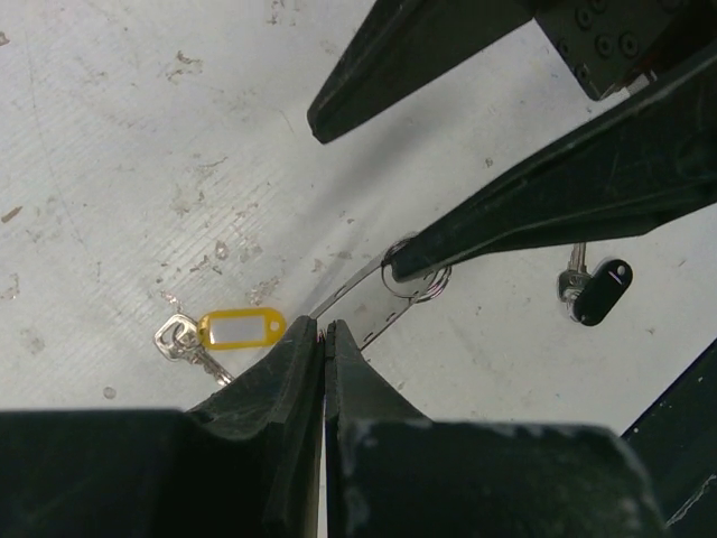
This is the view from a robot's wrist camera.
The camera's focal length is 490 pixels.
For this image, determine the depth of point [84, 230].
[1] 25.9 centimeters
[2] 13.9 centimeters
[1]
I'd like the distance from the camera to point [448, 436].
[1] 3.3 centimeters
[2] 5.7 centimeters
[1]
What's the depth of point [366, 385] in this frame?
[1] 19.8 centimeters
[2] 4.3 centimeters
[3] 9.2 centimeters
[3]
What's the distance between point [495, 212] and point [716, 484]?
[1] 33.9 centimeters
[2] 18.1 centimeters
[1]
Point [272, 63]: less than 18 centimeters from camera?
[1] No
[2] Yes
[1]
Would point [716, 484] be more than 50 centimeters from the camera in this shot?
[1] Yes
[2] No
[2]
